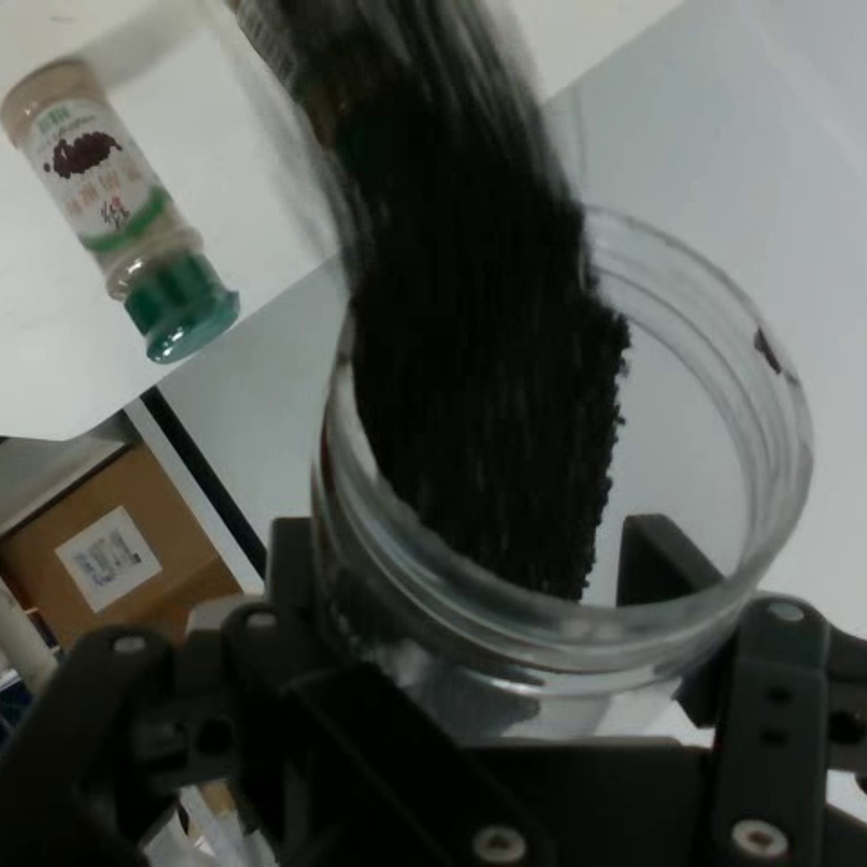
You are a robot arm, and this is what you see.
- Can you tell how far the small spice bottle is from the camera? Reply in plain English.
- It's 14.4 in away.
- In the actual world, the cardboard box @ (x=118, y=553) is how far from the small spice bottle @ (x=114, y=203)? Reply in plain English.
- Looks like 40.0 in.
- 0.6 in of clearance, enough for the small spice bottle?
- no
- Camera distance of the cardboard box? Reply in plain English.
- Maybe 52.8 in.
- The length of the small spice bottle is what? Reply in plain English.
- Best guess, 4.2 in.
